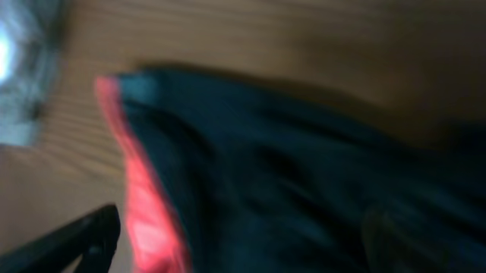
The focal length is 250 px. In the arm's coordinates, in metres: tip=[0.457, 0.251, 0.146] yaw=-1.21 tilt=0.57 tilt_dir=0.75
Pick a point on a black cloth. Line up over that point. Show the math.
Black cloth: at (277, 171)
Spot straight below the gripper: (277, 185)
Offset right in the picture ≈ 0.000 m
Offset up in the picture ≈ 0.013 m
Picture right, in the arm's axes = (cos(yaw), sin(yaw)) = (cos(-1.21), sin(-1.21)) = (0.353, -0.936)
Picture up, in the arm's axes = (-sin(yaw), cos(yaw)) = (0.936, 0.353)
Move = offset right · picture right + offset up · picture up = 0.000 · (0.353, -0.936) + 0.013 · (0.936, 0.353) = (0.012, 0.005) m
Target = tip + move = (0.457, 0.251) + (0.012, 0.005) = (0.469, 0.256) m
Length of the move = √(0.012² + 0.005²) = 0.013 m
Already lined up (within 0.02 m)? 0.013 < 0.02, so yes
